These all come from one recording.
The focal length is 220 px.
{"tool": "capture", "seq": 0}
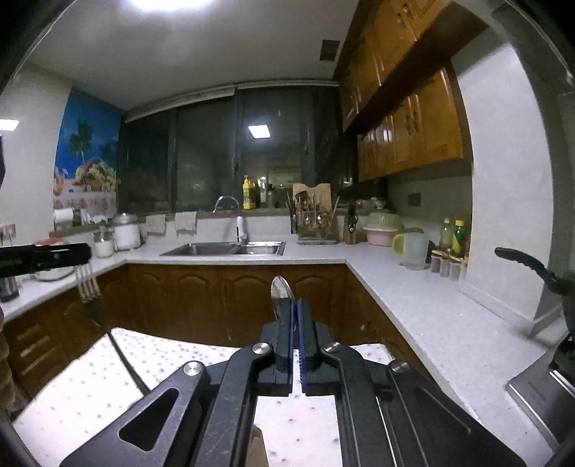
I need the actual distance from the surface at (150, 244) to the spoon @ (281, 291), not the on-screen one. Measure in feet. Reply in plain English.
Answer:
I'd say 6.6 ft.
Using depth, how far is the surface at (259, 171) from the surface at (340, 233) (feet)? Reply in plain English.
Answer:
Roughly 2.8 ft in a straight line.
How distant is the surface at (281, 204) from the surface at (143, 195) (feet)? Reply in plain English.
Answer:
It comes to 4.7 ft.
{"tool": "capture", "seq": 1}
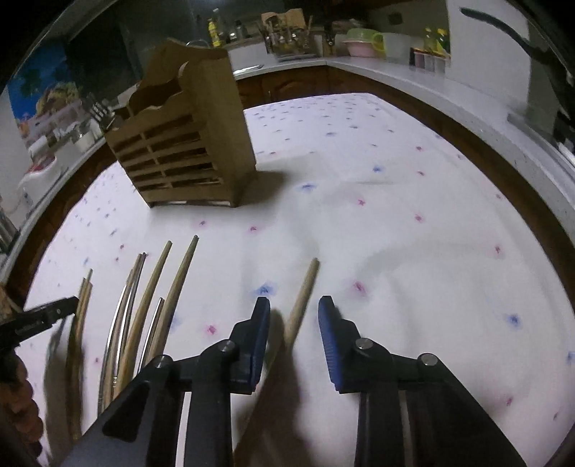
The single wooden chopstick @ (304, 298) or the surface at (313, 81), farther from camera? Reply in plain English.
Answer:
I'd go with the surface at (313, 81).
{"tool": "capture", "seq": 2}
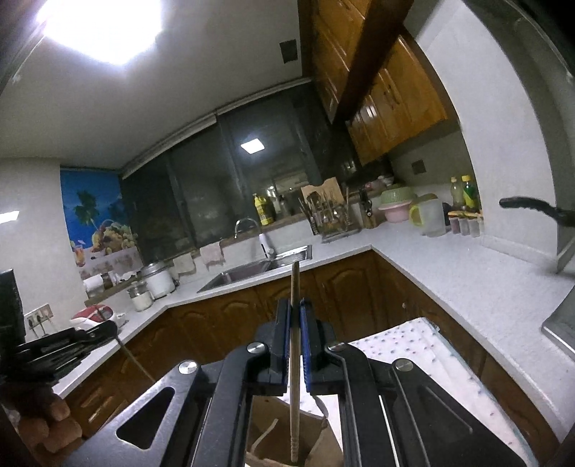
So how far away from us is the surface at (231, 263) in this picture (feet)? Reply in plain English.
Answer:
6.0 ft, roughly.
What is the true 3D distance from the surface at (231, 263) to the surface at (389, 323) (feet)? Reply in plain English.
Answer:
It's about 4.3 ft.
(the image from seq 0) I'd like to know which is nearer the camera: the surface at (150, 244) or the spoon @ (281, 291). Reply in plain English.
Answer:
The spoon @ (281, 291), I think.
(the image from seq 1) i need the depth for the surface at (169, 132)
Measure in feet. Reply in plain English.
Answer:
Somewhere near 0.5 ft.
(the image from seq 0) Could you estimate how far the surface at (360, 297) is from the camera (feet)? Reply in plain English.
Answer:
Maybe 3.0 ft.
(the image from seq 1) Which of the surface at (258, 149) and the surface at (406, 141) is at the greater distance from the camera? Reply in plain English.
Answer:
Farther: the surface at (258, 149)
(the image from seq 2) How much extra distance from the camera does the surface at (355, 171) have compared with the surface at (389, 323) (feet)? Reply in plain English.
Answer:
Approximately 1.8 ft.
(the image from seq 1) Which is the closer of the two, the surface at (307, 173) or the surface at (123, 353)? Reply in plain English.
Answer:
The nearer one is the surface at (123, 353).
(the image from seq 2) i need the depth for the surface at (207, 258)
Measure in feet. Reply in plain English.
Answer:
Roughly 6.0 ft.
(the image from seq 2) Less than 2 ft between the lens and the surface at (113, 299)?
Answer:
No.
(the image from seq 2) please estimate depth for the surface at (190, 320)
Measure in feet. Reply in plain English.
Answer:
Its depth is about 4.4 ft.
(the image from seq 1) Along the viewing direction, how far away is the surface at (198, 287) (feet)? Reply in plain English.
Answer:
Maybe 0.5 ft.
